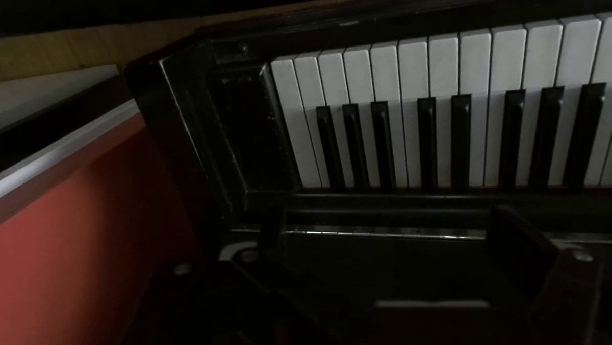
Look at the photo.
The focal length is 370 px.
Compared with the surface at (443, 93), is the surface at (10, 312) farther from the camera? Yes or no?
Yes.
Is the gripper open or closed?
The gripper appears to be open.
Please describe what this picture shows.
The picture shows part of a dark piano-style keyboard with white and black keys, beside a red surface, with dark gripper parts visible along the lower edge.
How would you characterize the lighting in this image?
The lighting is dim, leaving much of the scene in deep shadow.
